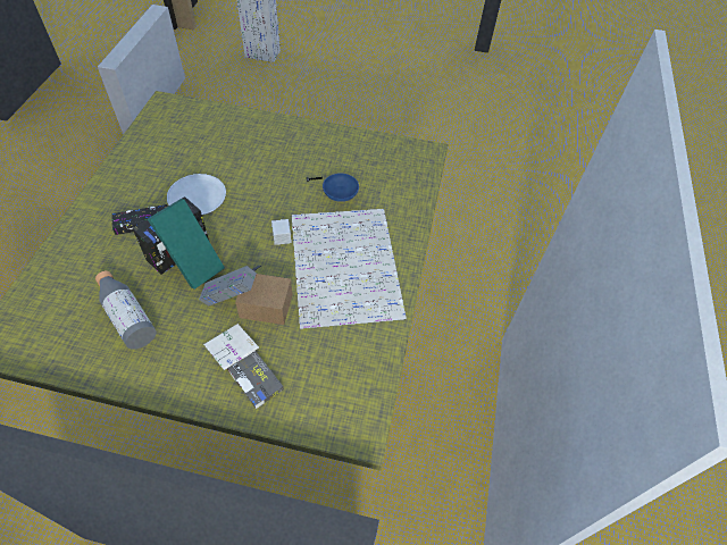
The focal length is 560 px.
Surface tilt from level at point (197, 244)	56 deg
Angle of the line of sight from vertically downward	36 deg
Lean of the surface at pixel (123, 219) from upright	89 deg
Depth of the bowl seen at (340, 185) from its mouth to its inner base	2.2 cm
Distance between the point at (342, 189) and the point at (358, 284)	27.2 cm
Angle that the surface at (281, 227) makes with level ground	1 deg
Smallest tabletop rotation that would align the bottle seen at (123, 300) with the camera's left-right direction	52 deg
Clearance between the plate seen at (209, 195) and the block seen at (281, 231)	13.9 cm
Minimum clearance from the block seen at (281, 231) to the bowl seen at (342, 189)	11.7 cm
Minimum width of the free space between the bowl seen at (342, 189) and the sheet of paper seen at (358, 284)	2.2 cm
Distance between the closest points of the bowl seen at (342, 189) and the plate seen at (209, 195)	22.1 cm
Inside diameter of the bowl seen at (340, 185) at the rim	7.9 cm
